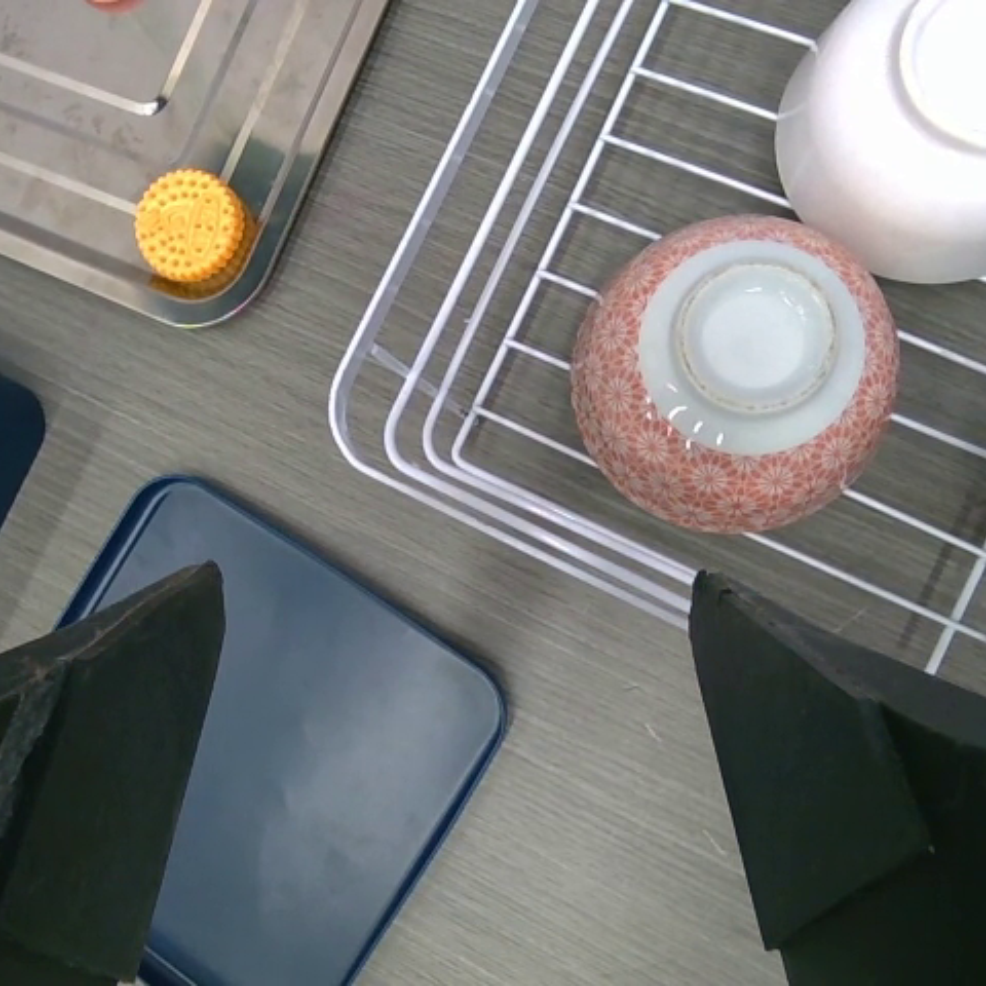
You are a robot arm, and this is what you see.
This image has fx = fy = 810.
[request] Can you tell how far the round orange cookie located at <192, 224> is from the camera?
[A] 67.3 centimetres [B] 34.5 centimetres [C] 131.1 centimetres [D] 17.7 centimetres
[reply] [B] 34.5 centimetres
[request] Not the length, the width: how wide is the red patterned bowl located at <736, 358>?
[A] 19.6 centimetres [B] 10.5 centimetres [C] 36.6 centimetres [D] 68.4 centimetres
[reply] [B] 10.5 centimetres
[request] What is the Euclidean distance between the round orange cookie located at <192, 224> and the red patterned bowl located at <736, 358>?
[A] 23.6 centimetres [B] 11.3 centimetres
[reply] [A] 23.6 centimetres
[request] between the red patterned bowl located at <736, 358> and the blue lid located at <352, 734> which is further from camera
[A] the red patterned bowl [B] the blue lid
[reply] [B] the blue lid
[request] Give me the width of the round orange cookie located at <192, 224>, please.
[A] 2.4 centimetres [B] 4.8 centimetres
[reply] [B] 4.8 centimetres
